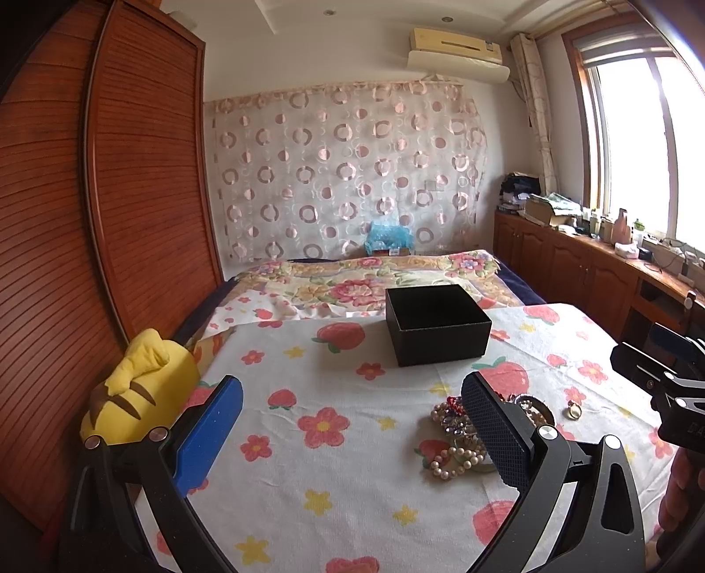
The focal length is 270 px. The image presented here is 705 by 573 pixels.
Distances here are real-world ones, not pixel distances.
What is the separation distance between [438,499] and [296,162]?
2.19 metres

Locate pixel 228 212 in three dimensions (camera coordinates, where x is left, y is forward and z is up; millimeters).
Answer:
(1049, 2044, 737)

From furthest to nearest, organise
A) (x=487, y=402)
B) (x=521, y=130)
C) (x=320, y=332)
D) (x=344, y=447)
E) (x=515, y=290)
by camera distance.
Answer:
1. (x=521, y=130)
2. (x=515, y=290)
3. (x=320, y=332)
4. (x=344, y=447)
5. (x=487, y=402)

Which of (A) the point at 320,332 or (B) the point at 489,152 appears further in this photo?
(B) the point at 489,152

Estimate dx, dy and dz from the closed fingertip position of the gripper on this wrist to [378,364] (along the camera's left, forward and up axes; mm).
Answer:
(-35, 223, -51)

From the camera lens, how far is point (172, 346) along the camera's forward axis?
54.7cm

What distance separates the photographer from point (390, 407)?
0.28 meters

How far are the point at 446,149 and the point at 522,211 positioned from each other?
2.560ft

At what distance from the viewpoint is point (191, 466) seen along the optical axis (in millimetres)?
60

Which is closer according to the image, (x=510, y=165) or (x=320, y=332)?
(x=320, y=332)

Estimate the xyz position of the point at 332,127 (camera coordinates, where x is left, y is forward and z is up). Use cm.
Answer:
(15.8, 179.7, 134.0)

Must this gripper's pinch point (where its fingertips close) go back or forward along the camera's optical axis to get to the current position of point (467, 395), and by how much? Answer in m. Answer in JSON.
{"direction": "back", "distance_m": 0.028}

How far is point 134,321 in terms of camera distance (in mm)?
654

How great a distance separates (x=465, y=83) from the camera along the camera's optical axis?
5.246ft

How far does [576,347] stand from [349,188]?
6.507ft

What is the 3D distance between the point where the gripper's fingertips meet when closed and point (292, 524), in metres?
0.16

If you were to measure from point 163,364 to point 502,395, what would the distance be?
2.029 ft

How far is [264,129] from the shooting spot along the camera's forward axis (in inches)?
69.80

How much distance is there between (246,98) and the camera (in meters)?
1.64

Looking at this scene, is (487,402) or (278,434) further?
(278,434)

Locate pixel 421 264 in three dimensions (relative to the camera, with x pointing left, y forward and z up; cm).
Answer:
(-37.9, 145.6, 19.6)

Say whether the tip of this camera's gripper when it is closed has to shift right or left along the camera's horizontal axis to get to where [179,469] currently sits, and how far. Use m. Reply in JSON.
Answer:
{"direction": "left", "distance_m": 0.049}

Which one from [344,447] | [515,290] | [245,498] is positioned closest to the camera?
[245,498]

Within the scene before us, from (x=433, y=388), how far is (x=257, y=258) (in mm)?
2174

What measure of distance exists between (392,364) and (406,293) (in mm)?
128

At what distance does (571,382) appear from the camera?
264 millimetres

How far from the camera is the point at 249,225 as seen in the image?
210.4 cm
